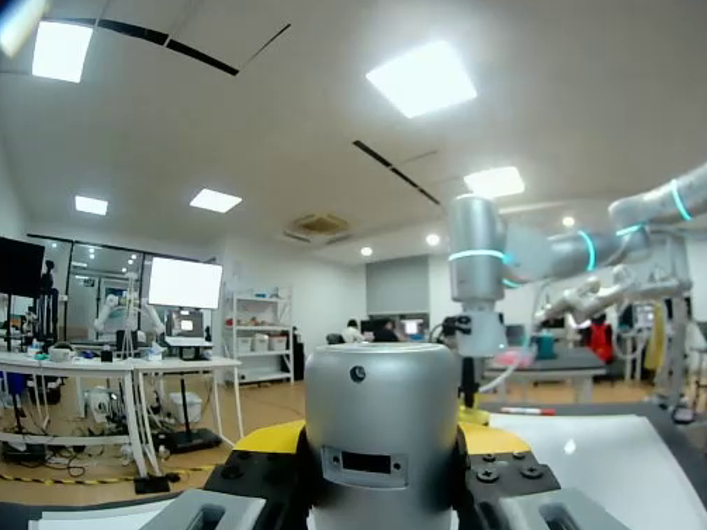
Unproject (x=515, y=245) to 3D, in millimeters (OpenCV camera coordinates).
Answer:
(292, -42, 487)

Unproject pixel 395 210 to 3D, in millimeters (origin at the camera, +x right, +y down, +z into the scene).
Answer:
(583, -781, 4138)

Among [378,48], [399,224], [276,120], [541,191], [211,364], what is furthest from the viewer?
[399,224]

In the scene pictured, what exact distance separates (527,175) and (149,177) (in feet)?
14.412

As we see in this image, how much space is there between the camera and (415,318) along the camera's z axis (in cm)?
565.4

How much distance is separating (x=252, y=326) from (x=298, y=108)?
3.549 meters

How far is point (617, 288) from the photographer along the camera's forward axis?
3.497ft

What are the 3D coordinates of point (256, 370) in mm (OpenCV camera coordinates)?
(-1725, 1779, 4762)

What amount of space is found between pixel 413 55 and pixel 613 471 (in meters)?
2.066

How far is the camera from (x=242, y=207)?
3.997 meters

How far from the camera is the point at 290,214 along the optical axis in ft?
14.126

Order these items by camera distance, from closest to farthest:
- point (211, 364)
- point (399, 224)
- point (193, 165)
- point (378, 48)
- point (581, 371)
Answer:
point (581, 371) < point (378, 48) < point (211, 364) < point (193, 165) < point (399, 224)

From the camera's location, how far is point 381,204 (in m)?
3.972

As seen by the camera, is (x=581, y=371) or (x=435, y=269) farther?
(x=435, y=269)

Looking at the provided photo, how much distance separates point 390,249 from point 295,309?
216.3cm

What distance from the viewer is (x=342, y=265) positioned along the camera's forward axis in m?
6.438

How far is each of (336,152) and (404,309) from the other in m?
3.785

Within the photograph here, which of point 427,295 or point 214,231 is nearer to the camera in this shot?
point 214,231

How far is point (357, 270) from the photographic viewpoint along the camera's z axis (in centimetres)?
662.0

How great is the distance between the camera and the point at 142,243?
4.615 m

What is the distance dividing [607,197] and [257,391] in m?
5.737

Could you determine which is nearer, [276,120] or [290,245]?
[276,120]

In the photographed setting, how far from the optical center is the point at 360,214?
434.0 centimetres
